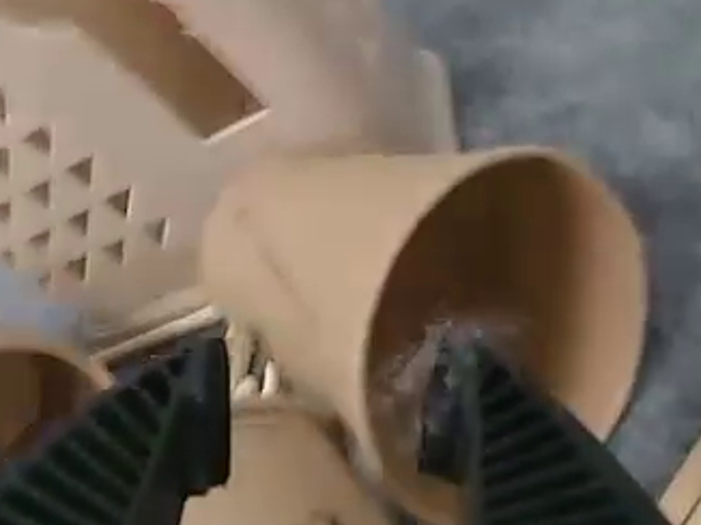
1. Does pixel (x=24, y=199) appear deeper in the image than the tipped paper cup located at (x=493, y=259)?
Yes
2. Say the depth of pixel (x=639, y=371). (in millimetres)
211 millimetres
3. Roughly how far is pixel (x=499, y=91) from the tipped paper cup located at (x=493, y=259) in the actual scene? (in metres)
0.06 metres
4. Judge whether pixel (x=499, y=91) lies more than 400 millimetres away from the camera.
No
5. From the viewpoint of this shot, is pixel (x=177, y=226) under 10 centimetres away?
No
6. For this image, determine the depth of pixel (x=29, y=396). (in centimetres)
30 centimetres
